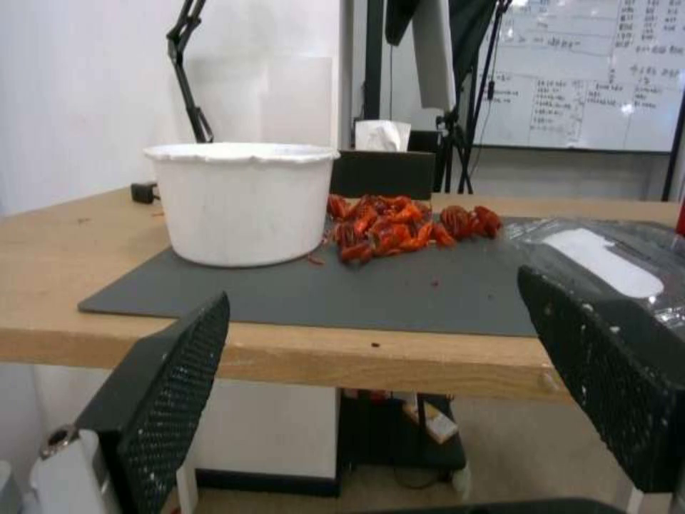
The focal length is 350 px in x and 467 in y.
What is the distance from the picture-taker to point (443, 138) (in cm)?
210.4

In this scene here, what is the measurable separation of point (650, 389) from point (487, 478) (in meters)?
1.306

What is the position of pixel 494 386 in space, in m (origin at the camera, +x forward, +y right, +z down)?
(0.238, 0.109, 0.066)

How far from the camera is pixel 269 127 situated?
0.828 meters

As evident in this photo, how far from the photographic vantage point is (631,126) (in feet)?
8.039

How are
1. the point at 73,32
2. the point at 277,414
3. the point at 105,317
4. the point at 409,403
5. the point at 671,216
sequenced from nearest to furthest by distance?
the point at 105,317, the point at 671,216, the point at 73,32, the point at 277,414, the point at 409,403

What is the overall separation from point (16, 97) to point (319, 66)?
779 millimetres

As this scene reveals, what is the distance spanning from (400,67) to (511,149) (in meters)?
0.940

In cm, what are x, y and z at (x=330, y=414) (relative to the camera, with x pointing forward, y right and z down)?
(104.9, -2.0, 35.1)

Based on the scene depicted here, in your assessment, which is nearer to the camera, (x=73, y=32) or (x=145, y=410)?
(x=145, y=410)

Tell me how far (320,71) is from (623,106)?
2683 mm

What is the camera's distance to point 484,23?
4.318 ft

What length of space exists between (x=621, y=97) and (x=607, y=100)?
0.091 meters

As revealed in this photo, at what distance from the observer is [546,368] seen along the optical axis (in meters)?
0.232

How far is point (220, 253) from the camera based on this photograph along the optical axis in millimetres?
368

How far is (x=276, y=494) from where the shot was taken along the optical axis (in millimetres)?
1121

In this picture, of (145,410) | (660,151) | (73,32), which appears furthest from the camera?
(660,151)

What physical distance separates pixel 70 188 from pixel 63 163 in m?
0.050

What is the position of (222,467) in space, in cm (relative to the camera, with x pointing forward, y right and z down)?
(112.4, -37.3, 50.6)

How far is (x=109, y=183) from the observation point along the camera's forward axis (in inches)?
36.04

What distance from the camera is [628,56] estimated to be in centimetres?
232.9

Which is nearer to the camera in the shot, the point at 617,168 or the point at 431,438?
the point at 431,438
